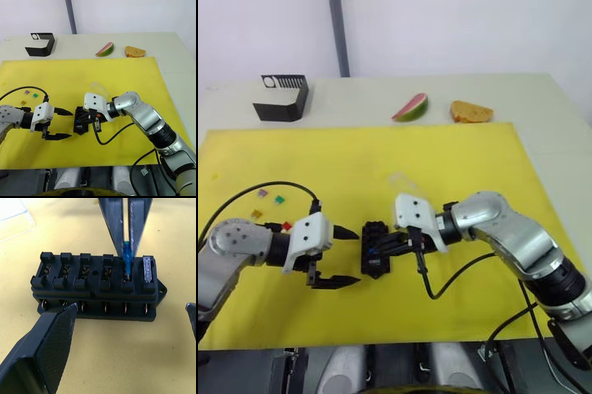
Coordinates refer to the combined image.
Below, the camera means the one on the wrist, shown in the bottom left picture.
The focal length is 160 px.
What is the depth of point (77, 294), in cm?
10.7
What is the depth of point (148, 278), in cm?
10.5
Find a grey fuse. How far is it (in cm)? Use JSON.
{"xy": [148, 268], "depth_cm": 10.8}
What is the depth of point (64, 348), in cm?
7.9
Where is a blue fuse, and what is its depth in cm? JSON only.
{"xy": [126, 259], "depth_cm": 10.6}
